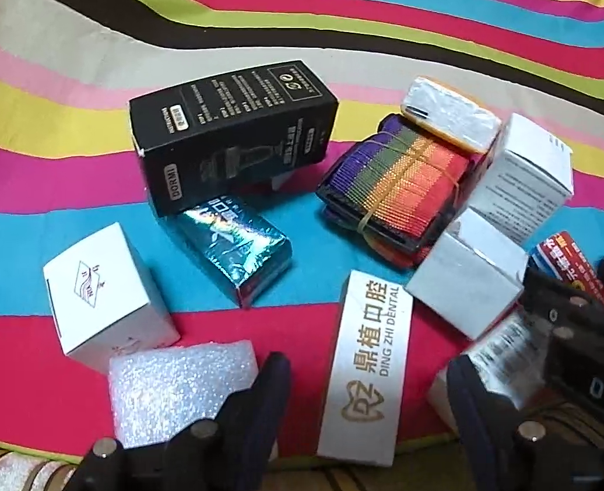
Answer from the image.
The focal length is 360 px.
In camera coordinates, the teal foil box @ column 234, row 247 has a depth of 16.3 cm.
In this image, the depth of the striped cloth @ column 422, row 20 is roughly 38.3 cm.
From the camera's viewpoint, the farther of the foam block @ column 174, row 388 and the white dental box @ column 370, row 364 is the white dental box.
From the viewpoint of this photo, the black box @ column 232, row 131 is 14.8 cm away.
In camera coordinates, the small white box @ column 101, row 289 has a depth of 12.5 cm.
In the depth comparison of the point at column 336, row 217 and the barcode box @ column 500, row 353, the closer one is the barcode box @ column 500, row 353.
The distance between the lens and the point at column 94, row 102 is 25.5 cm.
Of the point at column 200, row 240 and the point at column 421, row 93, the one with the larger depth is the point at column 421, row 93.
